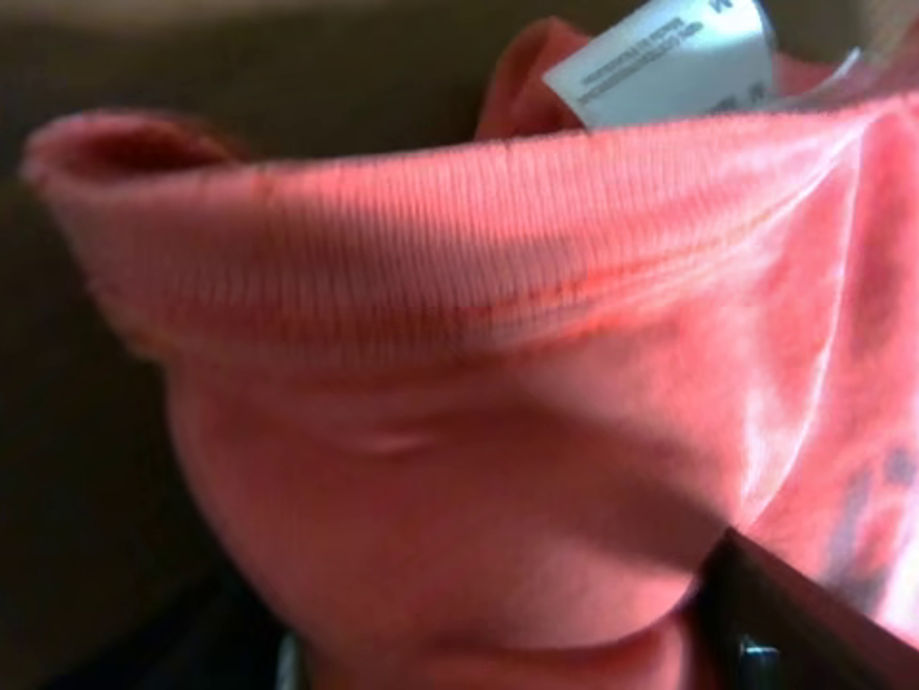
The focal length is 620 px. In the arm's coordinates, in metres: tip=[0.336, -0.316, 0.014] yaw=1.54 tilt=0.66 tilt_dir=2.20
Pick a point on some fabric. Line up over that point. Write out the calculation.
Fabric: at (439, 495)
Where the gripper would land: (494, 566)
Gap right in the picture ≈ -0.016 m
Gap up in the picture ≈ 0.018 m
Picture right, in the arm's axes = (cos(yaw), sin(yaw)) = (cos(1.54), sin(1.54)) = (0.031, 1.000)
Picture up, in the arm's axes = (-sin(yaw), cos(yaw)) = (-1.000, 0.031)
Move = gap right × picture right + gap up × picture up = -0.016 × (0.031, 1.000) + 0.018 × (-1.000, 0.031) = (-0.018, -0.015) m
Goal = tip + move = (0.336, -0.316) + (-0.018, -0.015) = (0.318, -0.331) m
Distance to move = √((-0.018)² + (-0.015)²) = 0.023 m
Lined up to begin with (within 0.02 m)? 0.023 ≥ 0.02, so no
